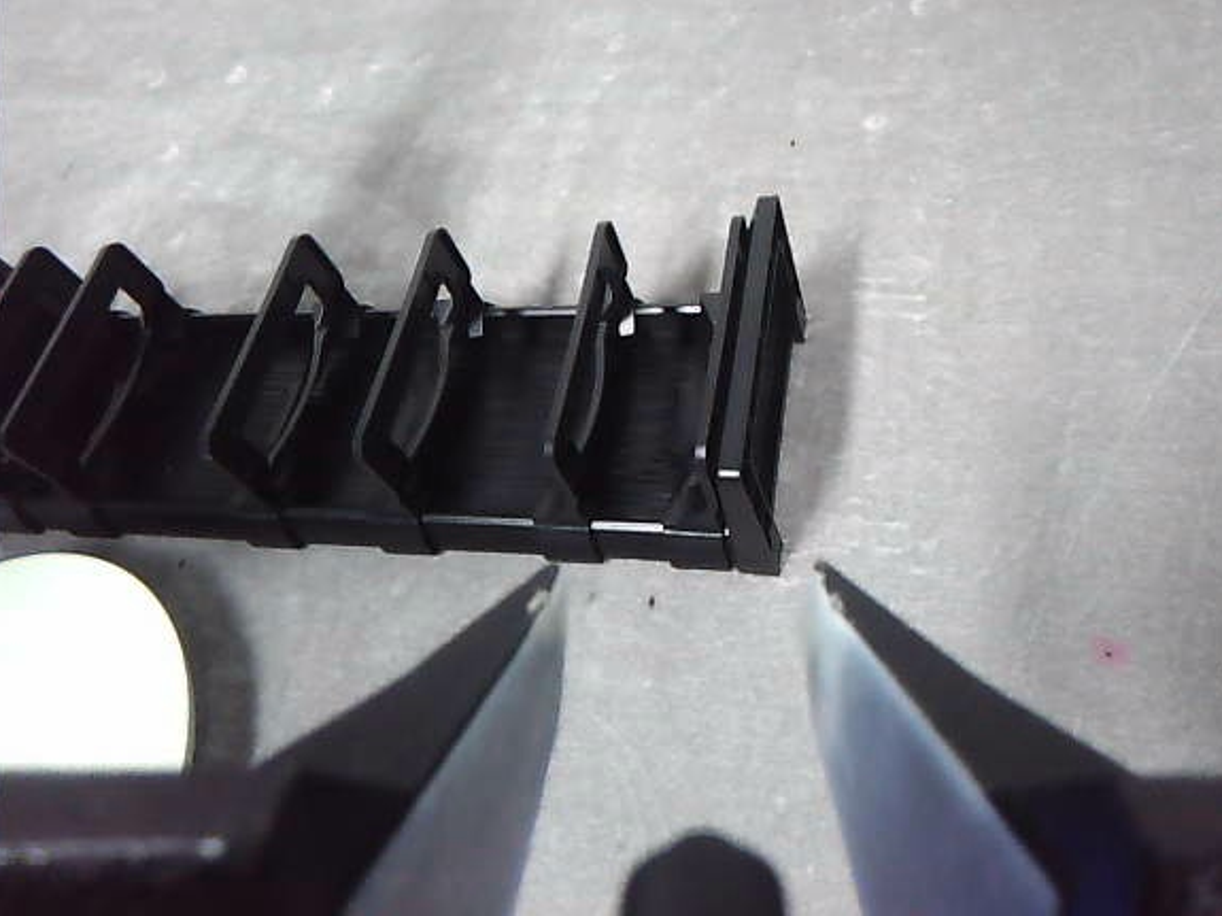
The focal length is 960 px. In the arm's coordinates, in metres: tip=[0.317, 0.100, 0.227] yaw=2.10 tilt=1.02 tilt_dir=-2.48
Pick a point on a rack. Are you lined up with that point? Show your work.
Rack: at (598, 428)
Going straight down, the gripper lands at: (820, 881)
Error right in the image ≈ -0.075 m
Error up in the image ≈ 0.162 m
Image right, in the arm's axes = (cos(yaw), sin(yaw)) = (cos(2.10), sin(2.10)) = (-0.505, 0.863)
Image up, in the arm's axes = (-sin(yaw), cos(yaw)) = (-0.863, -0.505)
Move = error right * image right + error up * image up = -0.075 * (-0.505, 0.863) + 0.162 * (-0.863, -0.505) = (-0.102, -0.147) m
Goal = tip + move = (0.317, 0.100) + (-0.102, -0.147) = (0.215, -0.047) m
Length of the move = sqrt((-0.102)^2 + (-0.147)^2) = 0.179 m
Lined up (within 0.02 m)? 0.179 >= 0.02, so no
